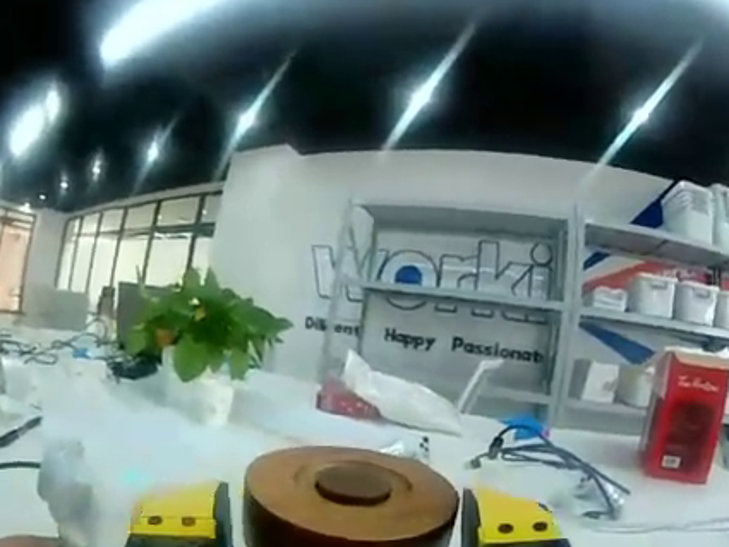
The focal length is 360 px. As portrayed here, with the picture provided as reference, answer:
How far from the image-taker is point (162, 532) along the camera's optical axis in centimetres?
6.2

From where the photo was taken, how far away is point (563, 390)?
1336mm

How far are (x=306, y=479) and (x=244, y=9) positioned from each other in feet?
8.94

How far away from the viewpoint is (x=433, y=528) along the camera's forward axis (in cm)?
7.9

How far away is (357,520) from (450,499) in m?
0.03

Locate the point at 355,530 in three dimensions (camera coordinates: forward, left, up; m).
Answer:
(0.076, 0.002, -0.065)

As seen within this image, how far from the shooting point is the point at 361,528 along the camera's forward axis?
0.08m

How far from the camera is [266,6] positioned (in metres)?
1.90

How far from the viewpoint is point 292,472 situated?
0.334 ft

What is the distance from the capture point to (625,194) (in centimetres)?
214.6

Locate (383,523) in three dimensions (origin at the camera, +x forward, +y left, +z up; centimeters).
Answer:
(8.1, -0.5, -6.6)

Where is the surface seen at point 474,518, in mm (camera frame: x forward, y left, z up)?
(80, -31, -66)

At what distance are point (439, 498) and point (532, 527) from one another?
0.03 m

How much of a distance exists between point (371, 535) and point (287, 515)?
22 millimetres

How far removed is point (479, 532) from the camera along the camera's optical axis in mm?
71

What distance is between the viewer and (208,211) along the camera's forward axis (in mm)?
3916
